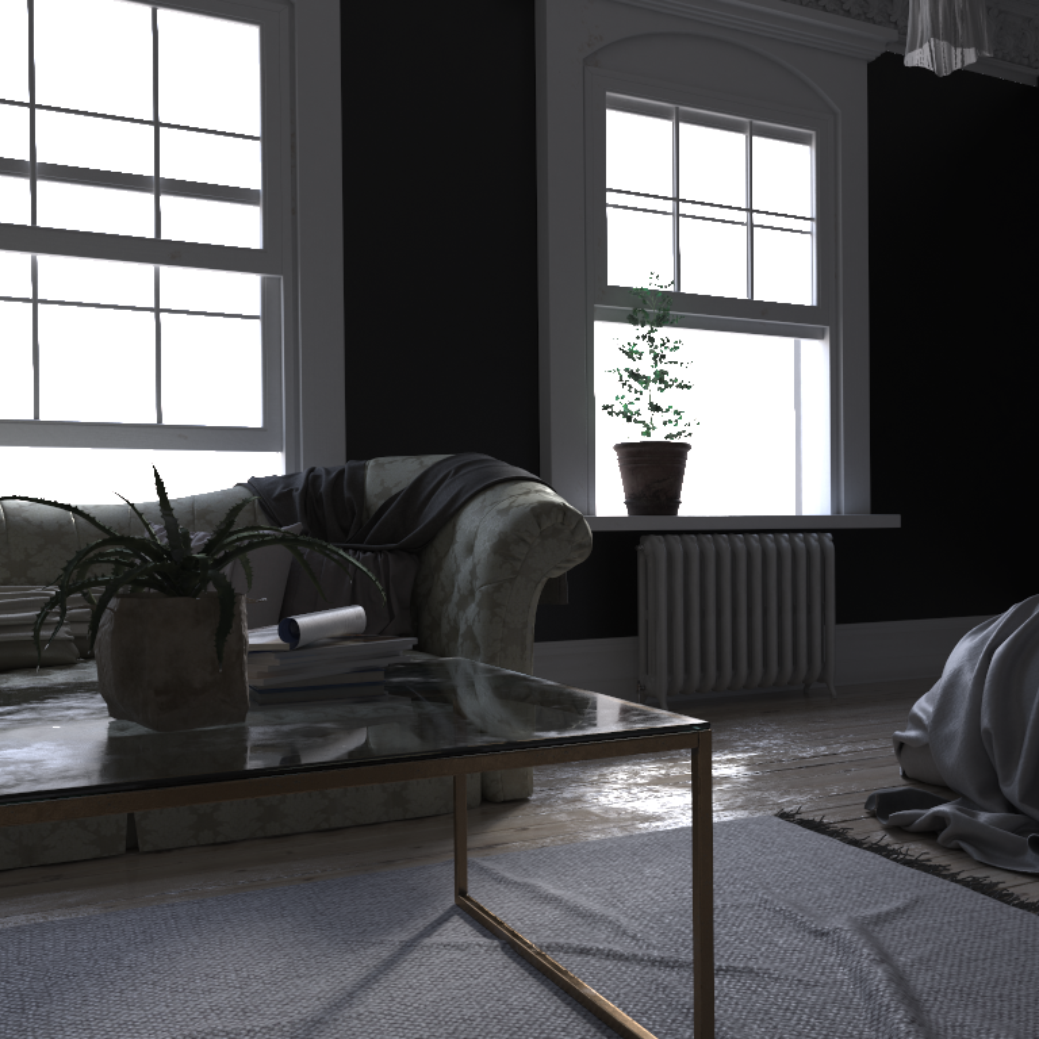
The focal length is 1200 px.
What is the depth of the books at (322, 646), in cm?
226.4
